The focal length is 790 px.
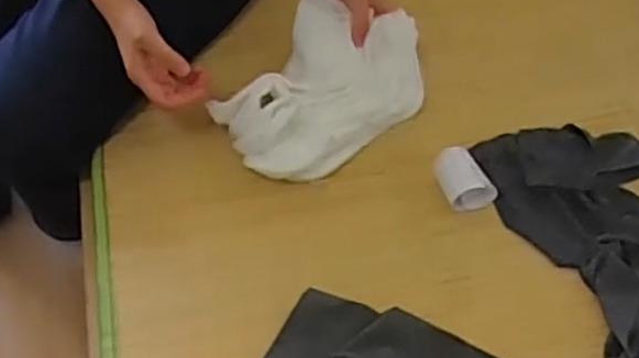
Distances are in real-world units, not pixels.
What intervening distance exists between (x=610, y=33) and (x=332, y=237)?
0.493m

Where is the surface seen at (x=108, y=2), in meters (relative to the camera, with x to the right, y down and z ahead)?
(-0.236, -0.197, 0.882)

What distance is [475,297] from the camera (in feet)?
2.522

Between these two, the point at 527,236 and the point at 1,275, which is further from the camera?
the point at 1,275

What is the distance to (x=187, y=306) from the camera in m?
0.768

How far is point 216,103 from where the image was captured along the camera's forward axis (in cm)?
87.6

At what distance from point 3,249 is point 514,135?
2.774 ft

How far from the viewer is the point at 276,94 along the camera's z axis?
875 mm

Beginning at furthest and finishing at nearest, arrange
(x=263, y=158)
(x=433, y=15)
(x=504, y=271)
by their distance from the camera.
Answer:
(x=433, y=15), (x=263, y=158), (x=504, y=271)

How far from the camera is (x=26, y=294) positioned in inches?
47.65

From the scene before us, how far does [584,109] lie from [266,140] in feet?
1.252

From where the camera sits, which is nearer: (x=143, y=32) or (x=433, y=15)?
(x=143, y=32)

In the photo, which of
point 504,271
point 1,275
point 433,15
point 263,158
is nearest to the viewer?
point 504,271

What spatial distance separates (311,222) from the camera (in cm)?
83.5

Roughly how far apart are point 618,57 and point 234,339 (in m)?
0.608

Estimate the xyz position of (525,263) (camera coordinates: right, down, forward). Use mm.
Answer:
(203, 83, 783)

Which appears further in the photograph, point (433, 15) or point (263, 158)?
point (433, 15)

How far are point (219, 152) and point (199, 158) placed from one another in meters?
0.023

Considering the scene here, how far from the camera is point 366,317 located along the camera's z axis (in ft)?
2.357

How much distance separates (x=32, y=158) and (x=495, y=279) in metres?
0.535

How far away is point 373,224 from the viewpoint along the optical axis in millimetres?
834

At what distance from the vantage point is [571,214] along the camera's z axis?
822 mm

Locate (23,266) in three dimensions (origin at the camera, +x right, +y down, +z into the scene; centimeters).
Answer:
(-46.7, 13.8, 124.9)
